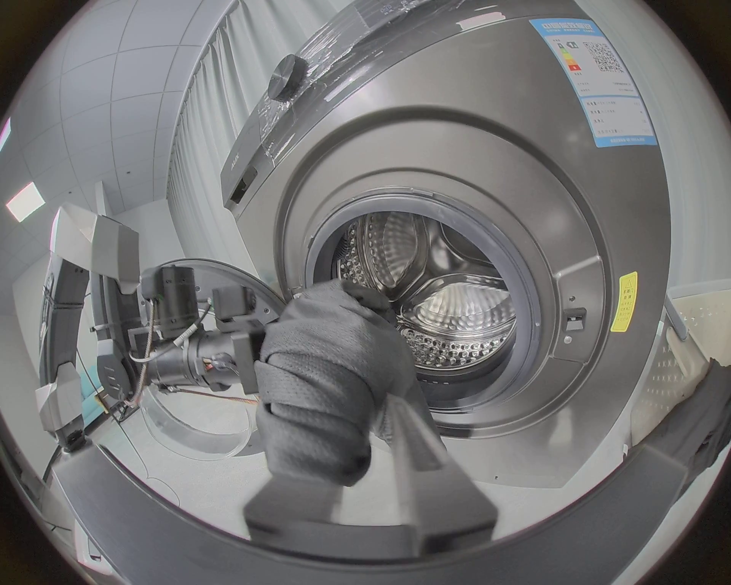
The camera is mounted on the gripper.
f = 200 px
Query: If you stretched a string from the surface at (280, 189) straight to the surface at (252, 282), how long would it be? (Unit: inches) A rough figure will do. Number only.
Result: 7
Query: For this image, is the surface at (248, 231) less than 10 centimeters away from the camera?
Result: No
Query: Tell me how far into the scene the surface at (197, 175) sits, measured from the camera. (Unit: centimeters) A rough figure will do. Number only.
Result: 144
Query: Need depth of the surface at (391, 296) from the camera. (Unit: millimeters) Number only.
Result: 596
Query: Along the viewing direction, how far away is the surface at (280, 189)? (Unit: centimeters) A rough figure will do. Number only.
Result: 24
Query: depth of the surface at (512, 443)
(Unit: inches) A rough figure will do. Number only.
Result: 8
